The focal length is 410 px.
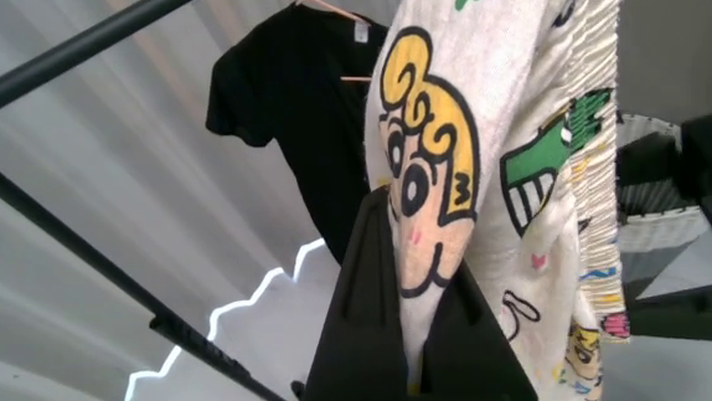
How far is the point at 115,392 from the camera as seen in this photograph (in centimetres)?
133.3

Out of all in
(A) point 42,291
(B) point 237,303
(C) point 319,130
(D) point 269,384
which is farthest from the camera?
(B) point 237,303

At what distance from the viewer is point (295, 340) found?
4.473 feet

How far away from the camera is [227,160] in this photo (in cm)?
122.0

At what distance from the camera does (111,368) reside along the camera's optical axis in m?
1.301

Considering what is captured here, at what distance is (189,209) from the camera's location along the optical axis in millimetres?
1220

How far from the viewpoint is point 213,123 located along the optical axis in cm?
76.1

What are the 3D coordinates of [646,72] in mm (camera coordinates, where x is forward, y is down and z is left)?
(1463, -474, -1080)

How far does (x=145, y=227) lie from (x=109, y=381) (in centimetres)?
58.5

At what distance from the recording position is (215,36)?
103.0cm

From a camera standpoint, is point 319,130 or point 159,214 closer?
point 319,130

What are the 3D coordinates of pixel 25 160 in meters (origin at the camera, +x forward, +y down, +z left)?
(0.922, -0.092, 0.761)

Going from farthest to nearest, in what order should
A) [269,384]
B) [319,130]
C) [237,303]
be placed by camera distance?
[237,303]
[269,384]
[319,130]

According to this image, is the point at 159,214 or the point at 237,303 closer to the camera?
the point at 159,214

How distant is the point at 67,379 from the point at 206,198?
0.699 metres

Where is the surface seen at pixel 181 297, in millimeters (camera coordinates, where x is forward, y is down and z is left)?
(1343, 327, 584)

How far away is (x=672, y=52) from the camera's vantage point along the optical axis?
136.9cm

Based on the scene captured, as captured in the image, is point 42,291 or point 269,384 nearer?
point 42,291

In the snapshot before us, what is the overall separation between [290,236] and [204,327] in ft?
1.482

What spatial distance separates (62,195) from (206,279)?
0.518 meters

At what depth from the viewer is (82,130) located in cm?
96.5

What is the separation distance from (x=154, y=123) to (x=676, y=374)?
4.843ft

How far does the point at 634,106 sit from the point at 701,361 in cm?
98.9
